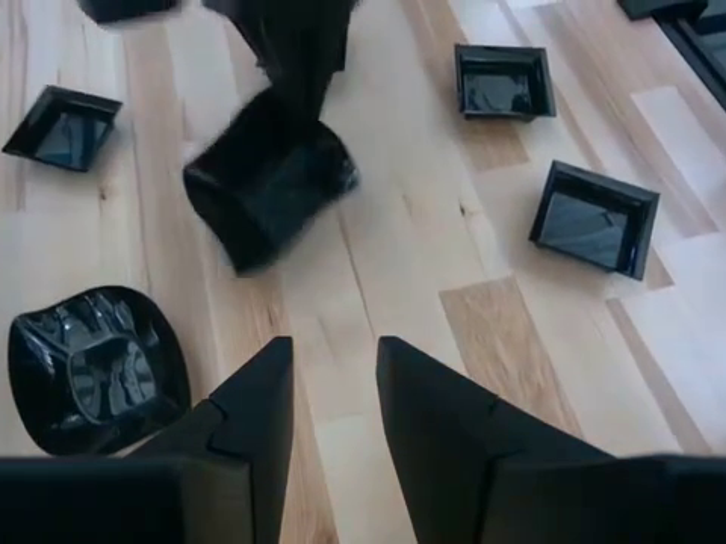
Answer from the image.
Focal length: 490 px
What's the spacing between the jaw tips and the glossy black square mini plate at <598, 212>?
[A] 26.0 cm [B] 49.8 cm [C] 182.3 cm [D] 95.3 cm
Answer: [A]
